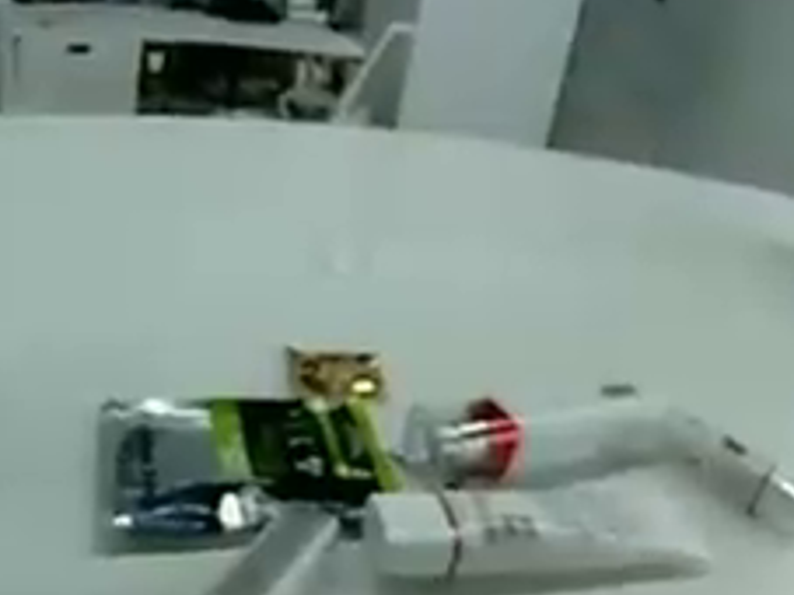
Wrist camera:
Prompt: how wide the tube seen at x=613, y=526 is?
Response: The true width of the tube seen at x=613, y=526 is 4.3 cm.

